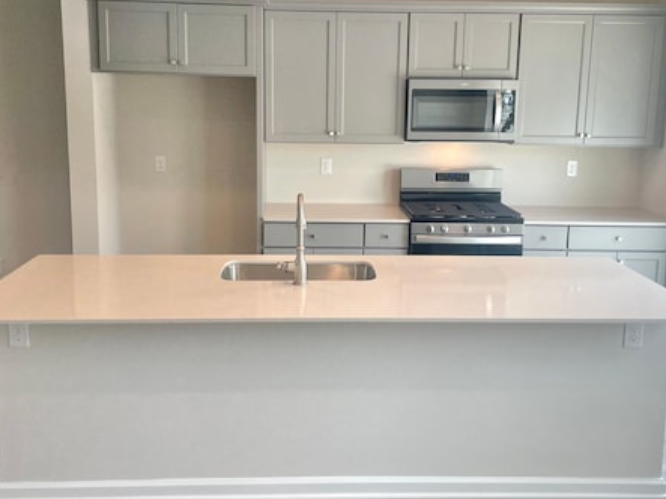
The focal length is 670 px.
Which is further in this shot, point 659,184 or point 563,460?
point 659,184

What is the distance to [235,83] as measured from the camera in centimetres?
462

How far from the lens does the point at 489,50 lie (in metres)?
4.33

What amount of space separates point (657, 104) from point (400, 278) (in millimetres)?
2659

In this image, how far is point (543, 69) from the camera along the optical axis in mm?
4376

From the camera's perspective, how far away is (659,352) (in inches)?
107

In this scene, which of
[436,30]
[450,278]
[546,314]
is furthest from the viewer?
[436,30]

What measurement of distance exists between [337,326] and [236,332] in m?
0.39

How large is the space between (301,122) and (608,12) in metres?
2.11

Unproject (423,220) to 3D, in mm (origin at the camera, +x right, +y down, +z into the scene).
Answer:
(574, -190, 4282)

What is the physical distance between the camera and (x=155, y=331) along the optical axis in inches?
102

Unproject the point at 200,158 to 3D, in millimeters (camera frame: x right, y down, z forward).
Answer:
(-943, -649, 4722)

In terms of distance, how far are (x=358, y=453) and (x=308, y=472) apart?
0.71 feet

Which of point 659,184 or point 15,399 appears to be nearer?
point 15,399

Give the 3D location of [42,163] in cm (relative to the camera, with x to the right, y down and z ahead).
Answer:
(-204, -61, 465)

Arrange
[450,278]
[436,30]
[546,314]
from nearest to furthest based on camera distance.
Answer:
[546,314]
[450,278]
[436,30]

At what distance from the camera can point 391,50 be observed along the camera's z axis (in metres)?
4.31

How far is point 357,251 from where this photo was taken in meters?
4.34

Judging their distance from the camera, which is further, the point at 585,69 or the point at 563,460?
the point at 585,69

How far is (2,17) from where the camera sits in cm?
443

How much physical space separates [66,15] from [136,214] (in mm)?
1432

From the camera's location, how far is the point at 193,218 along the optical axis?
15.8 ft

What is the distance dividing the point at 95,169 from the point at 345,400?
242cm
